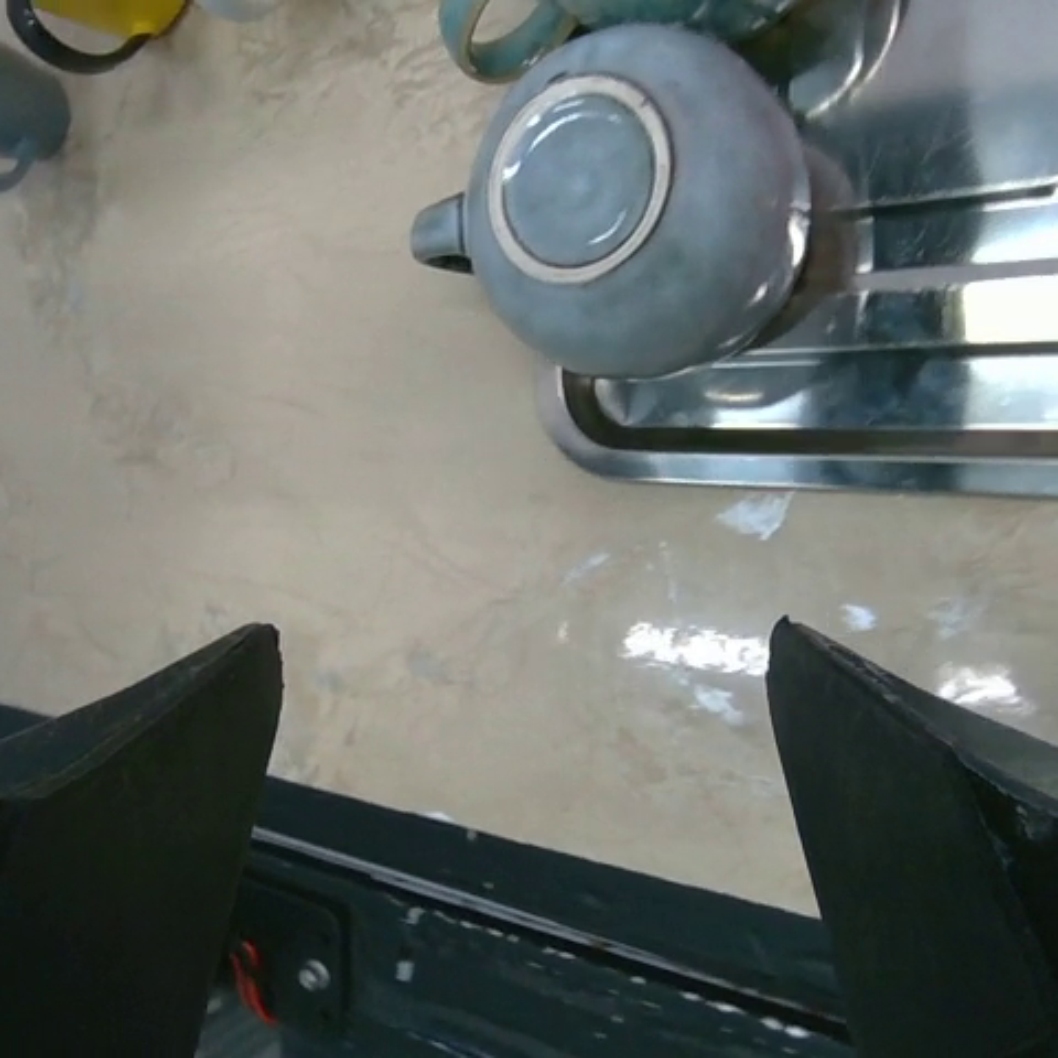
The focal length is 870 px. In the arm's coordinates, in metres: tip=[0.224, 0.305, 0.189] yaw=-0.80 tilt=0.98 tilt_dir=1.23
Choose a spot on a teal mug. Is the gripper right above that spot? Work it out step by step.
Teal mug: pixel (503, 56)
Going straight down, the gripper lands at: (805, 581)
Offset right in the picture ≈ -0.092 m
Offset up in the picture ≈ 0.180 m
Picture right, in the arm's axes = (cos(yaw), sin(yaw)) = (cos(-0.80), sin(-0.80)) = (0.697, -0.717)
Picture up, in the arm's axes = (-sin(yaw), cos(yaw)) = (0.717, 0.697)
Move = offset right × picture right + offset up × picture up = -0.092 × (0.697, -0.717) + 0.180 × (0.717, 0.697) = (0.065, 0.191) m
Target = tip + move = (0.224, 0.305) + (0.065, 0.191) = (0.289, 0.496) m
Length of the move = √(0.065² + 0.191²) = 0.202 m
Lined up (within 0.02 m)? 0.202 ≥ 0.02, so no
